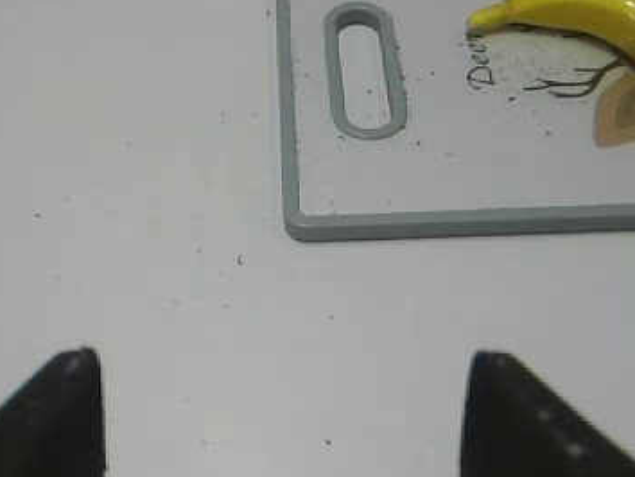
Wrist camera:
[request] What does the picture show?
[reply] A yellow banana-shaped object lies on a white board with a grey rim and a handle slot, on a pale surface scattered with dark specks, with two dark gripper fingers at the bottom.
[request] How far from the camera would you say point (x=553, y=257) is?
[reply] approx. 41.5 centimeters
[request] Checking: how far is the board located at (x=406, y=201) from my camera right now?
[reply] approx. 43.0 centimeters
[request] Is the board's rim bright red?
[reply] No, the rim is grey.
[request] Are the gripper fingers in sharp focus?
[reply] No, they're blurry.
